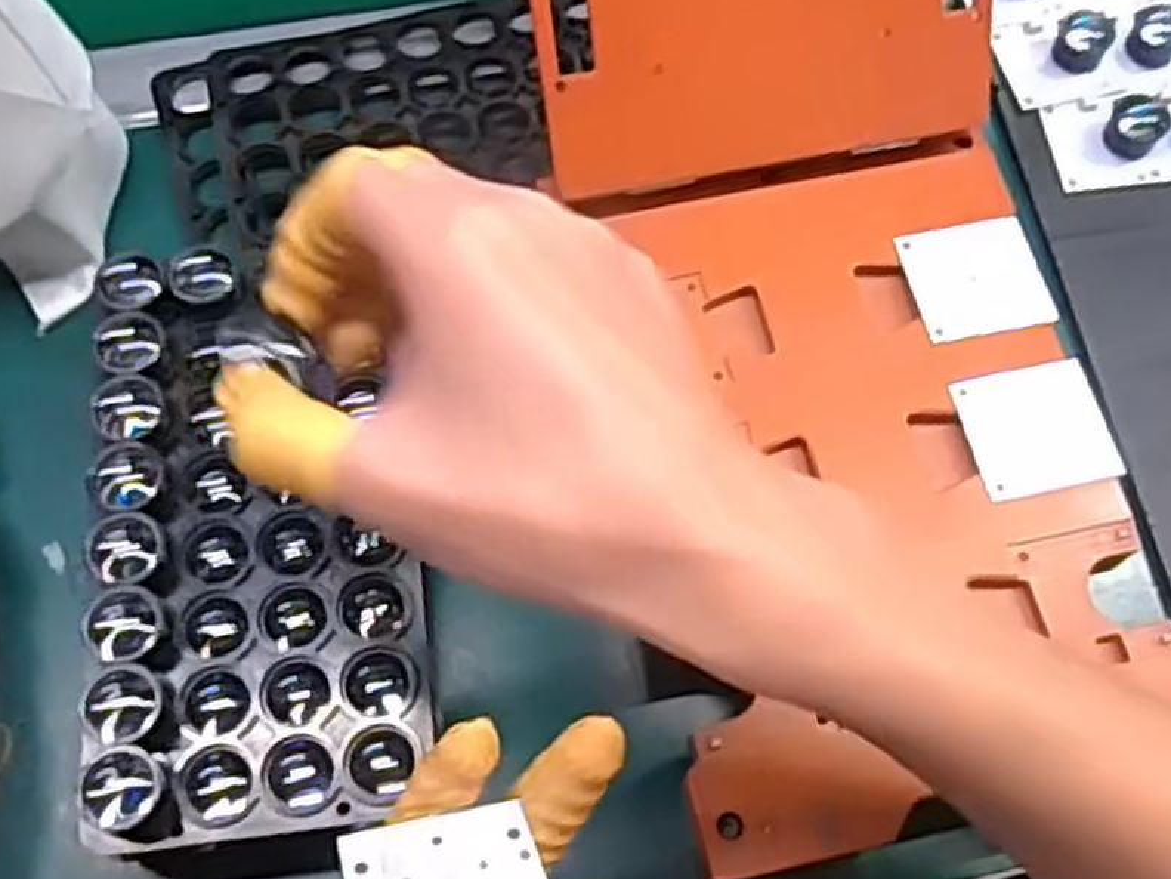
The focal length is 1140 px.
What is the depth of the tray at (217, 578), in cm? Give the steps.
Opposite edges: (224, 255), (209, 854)
Physical size ≈ 18.6 cm
Apparent size = √((224 − 209)² + (854 − 255)²) = 599 px
Distance = focal length × physical size / apparent size = 1140 × 18.6 / 599 = 35.4 cm
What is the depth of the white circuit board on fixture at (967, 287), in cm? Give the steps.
Opposite edges: (910, 293), (1039, 268)
Physical size ≈ 4.7 cm
Apparent size = √((1039 − 910)² + (293 − 268)²) = 131 px
Distance = focal length × physical size / apparent size = 1140 × 4.7 / 131 = 40.9 cm
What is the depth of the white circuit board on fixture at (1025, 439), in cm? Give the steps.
Opposite edges: (968, 448), (1105, 418)
Physical size ≈ 4.7 cm
Apparent size = √((1105 − 968)² + (448 − 418)²) = 140 px
Distance = focal length × physical size / apparent size = 1140 × 4.7 / 140 = 38.3 cm
